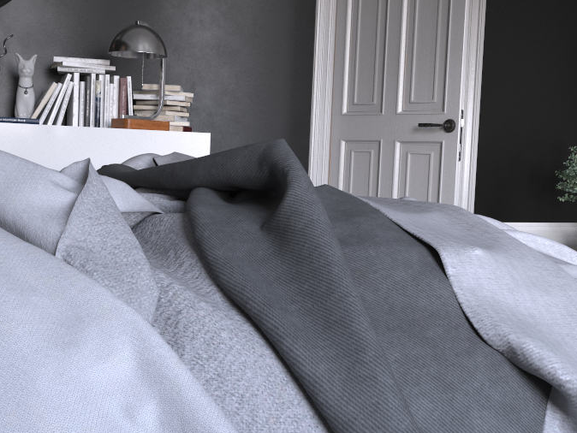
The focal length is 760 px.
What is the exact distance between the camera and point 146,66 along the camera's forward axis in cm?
465

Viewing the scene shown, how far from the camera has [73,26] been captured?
4.43m

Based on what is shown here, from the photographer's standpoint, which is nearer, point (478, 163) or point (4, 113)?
point (4, 113)

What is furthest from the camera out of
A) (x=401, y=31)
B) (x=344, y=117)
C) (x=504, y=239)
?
(x=344, y=117)

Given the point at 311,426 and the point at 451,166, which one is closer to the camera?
the point at 311,426

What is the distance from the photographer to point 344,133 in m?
5.12

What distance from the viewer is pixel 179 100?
434cm

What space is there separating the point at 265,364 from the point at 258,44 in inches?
169

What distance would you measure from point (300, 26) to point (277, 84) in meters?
0.42

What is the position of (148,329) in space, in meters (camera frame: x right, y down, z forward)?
(-0.15, 0.12, 0.80)

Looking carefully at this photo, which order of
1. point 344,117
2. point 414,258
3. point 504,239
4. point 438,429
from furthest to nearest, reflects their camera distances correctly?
point 344,117, point 504,239, point 414,258, point 438,429

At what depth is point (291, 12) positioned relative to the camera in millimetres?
5018

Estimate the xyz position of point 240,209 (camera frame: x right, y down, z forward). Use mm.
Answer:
(-73, -11, 1136)

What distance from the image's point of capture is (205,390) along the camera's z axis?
77 cm

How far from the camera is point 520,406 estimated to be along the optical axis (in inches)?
35.7

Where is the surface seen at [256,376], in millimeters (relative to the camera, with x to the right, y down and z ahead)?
(-35, 174, 831)

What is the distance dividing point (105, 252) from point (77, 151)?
3.11m

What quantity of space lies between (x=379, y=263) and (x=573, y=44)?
565 centimetres

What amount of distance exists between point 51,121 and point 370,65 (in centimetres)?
207

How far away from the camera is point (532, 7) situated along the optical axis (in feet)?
19.2

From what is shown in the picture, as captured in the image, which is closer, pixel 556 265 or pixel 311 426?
pixel 311 426

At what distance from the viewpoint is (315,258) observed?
36.8 inches

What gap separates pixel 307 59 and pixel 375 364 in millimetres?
4452
